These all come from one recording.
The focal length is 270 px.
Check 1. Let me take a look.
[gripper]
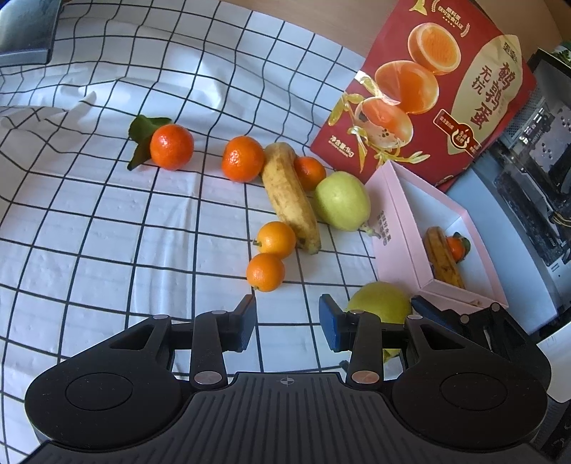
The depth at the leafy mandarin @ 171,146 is 223 mm.
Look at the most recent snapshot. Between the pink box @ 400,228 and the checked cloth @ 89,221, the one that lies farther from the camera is the pink box.
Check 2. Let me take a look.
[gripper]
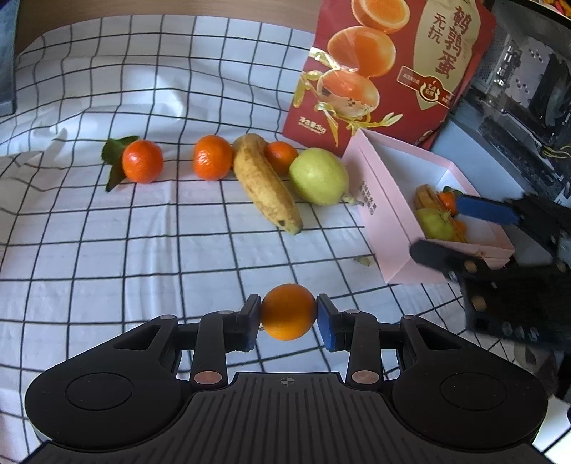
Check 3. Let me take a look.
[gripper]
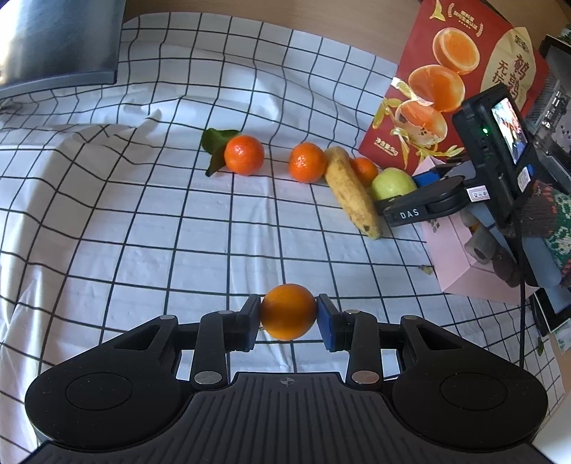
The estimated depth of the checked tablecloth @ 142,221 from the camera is 223 mm.
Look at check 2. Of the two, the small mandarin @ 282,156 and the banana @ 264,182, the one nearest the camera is the banana.
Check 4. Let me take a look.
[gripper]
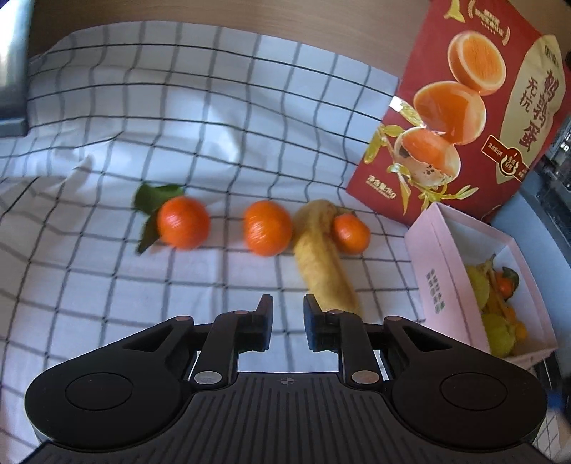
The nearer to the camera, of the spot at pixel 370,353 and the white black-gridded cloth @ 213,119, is the spot at pixel 370,353.
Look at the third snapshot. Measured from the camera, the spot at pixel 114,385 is 50 mm away.
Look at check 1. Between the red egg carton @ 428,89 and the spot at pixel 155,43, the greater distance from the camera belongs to the red egg carton @ 428,89.
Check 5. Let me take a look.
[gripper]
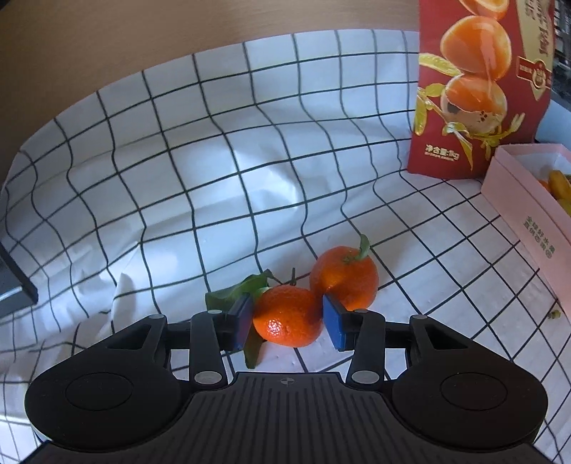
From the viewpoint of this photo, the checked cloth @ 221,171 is 207 mm away.
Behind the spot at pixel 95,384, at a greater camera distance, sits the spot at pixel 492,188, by 184 mm.
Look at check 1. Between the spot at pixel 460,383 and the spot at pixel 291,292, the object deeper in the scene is the spot at pixel 291,292.
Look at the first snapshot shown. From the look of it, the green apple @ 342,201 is 264 mm from the camera.
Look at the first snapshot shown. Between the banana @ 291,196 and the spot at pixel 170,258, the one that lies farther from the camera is the banana @ 291,196.
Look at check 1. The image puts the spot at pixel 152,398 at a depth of 48 mm.
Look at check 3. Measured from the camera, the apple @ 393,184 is 290 mm away.
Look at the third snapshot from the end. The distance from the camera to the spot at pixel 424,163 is 354 mm.
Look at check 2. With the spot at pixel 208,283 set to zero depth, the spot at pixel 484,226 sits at 109 mm.
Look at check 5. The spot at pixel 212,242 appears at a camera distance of 204 mm.
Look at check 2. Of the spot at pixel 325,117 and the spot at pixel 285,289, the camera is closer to the spot at pixel 285,289.
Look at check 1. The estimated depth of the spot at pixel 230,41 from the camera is 291 mm.
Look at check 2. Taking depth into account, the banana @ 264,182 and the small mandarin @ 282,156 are 60 mm apart.
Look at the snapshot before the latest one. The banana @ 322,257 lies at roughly 215 mm from the camera.
